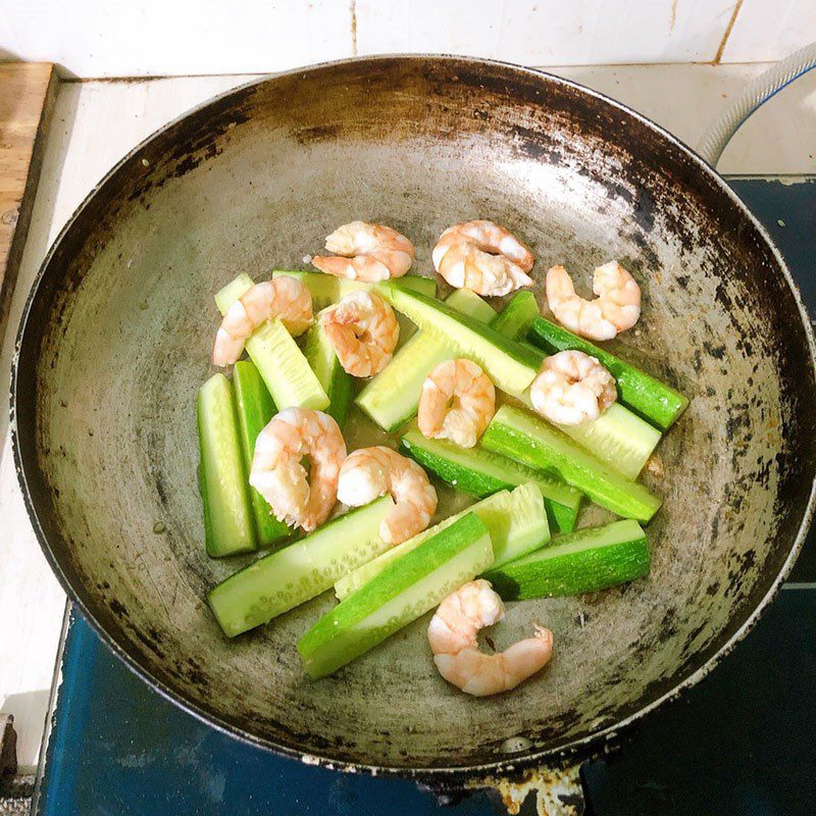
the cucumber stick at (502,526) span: 9.2 cm
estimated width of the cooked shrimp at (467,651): 4.5 cm
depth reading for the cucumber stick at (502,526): 48.0 cm
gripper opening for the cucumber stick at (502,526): 2.6 cm
